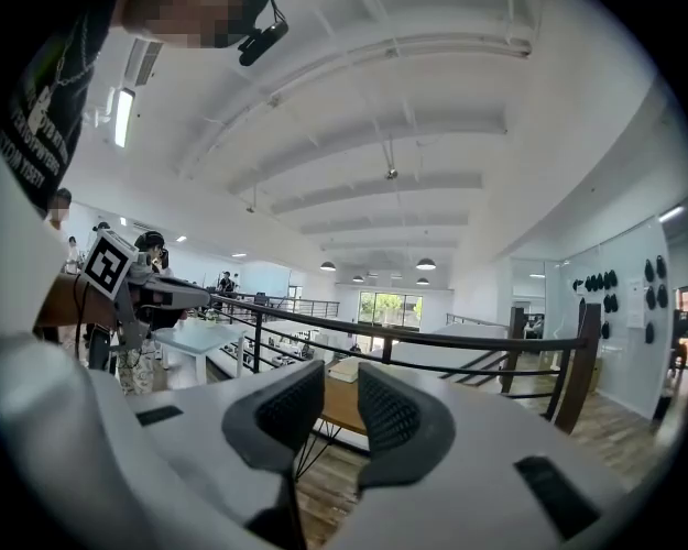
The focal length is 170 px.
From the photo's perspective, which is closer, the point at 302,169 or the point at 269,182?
the point at 302,169

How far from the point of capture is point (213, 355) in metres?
1.941

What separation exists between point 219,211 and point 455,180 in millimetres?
5643

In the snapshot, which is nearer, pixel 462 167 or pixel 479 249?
pixel 462 167

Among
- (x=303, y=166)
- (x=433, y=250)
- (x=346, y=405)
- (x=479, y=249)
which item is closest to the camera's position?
(x=346, y=405)

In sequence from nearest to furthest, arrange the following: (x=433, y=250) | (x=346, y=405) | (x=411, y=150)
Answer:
(x=346, y=405) < (x=411, y=150) < (x=433, y=250)

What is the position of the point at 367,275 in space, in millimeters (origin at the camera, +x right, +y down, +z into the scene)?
(897, 24, 6417)

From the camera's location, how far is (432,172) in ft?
9.138

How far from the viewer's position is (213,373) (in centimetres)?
167.7

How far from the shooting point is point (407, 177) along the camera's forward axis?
10.256 ft

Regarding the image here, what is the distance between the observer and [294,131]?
84.95 inches

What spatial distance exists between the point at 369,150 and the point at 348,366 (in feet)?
10.642

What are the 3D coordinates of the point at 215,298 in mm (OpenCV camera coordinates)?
(-1947, 350, 2139)

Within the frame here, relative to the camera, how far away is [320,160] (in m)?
2.600

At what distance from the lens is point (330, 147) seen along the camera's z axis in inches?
93.09

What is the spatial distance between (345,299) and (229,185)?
17.369 feet

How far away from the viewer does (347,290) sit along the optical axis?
645.9 cm

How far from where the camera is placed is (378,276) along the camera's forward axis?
6273mm

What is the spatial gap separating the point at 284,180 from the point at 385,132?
2531 millimetres

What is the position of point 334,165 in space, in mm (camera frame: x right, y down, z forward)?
(-198, -2209, 3016)

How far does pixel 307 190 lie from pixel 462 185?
11.707ft

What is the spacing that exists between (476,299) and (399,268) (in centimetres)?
303.3

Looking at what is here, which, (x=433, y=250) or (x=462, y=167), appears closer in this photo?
(x=462, y=167)
